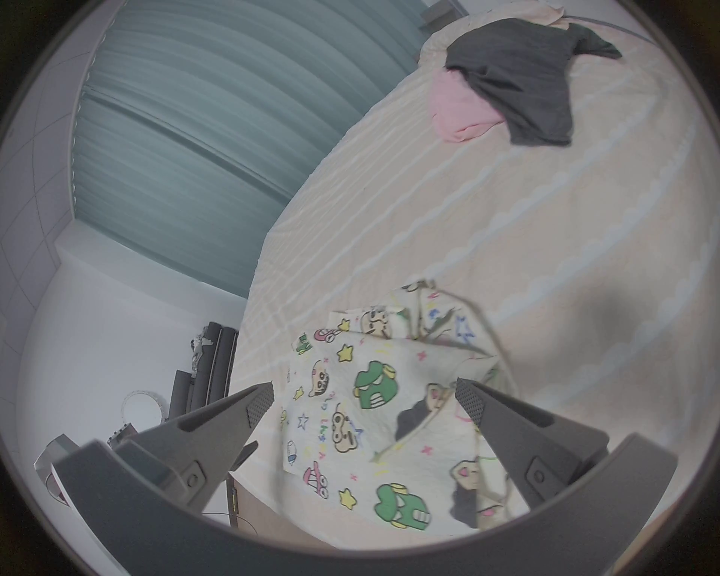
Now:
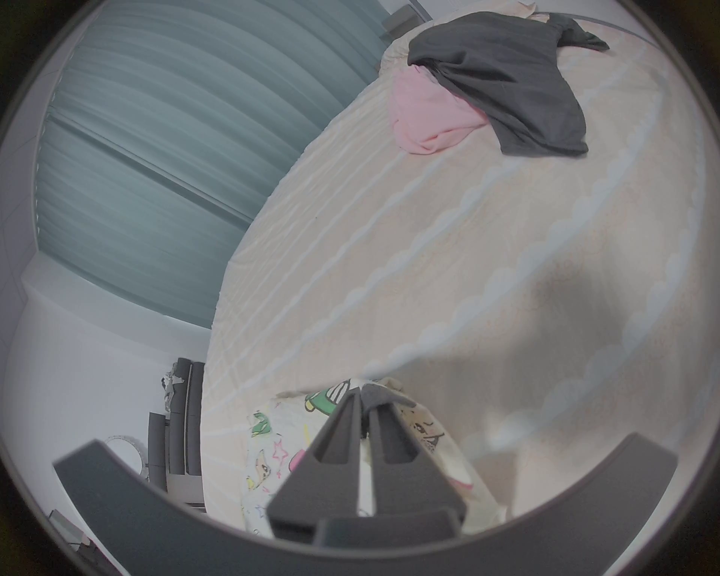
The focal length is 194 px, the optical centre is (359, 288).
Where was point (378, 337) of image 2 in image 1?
[416, 260]
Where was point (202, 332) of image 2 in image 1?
[235, 299]
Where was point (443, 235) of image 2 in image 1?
[464, 196]
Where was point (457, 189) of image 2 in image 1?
[476, 167]
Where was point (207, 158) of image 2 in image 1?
[251, 136]
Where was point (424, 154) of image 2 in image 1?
[455, 142]
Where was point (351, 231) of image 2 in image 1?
[397, 196]
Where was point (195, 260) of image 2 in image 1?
[234, 231]
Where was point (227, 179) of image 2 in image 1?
[270, 156]
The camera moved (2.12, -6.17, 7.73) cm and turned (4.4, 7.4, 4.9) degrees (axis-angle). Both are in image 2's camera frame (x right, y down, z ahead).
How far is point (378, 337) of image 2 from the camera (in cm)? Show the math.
In image 1: (416, 260)
Lens distortion: small
Without the rotation = (416, 260) rotated by (-4.4, -7.4, -4.9) degrees = (387, 272)
Shift in y = 272 - 337 = -65 px
Pixels from centre = 272 - 288 = -16 px
Depth = (focal length × move down - pixels from centre × move ahead) / shift = (194 × (-6.17) - (-16) × 7.73) / (-65) = (-1196.98 - (-123.68)) / (-65) = -1073.3 / (-65) = 16.5 cm
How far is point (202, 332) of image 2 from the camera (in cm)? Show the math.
In image 1: (235, 299)
Lens distortion: too large to triangulate
Estimated depth ≈ 184.4 cm
